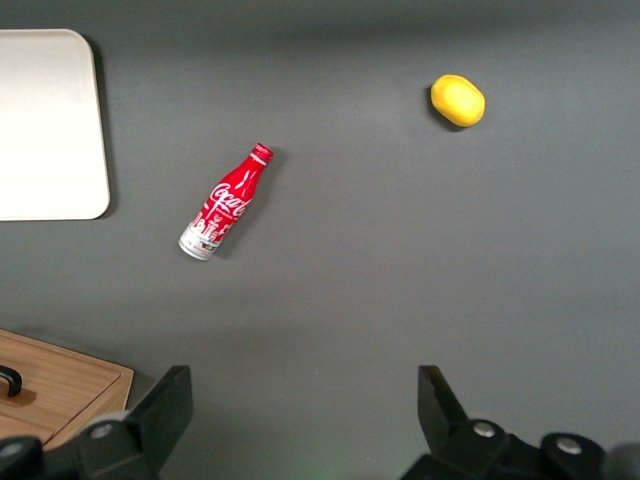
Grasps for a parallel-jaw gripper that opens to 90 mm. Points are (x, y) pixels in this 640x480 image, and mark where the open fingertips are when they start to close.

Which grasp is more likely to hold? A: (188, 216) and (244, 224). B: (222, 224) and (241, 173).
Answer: A

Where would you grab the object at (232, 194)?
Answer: [[210, 186], [249, 217]]

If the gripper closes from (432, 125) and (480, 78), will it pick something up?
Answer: Yes

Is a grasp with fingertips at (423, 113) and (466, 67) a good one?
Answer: Yes

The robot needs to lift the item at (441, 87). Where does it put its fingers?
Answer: [[438, 122], [474, 81]]

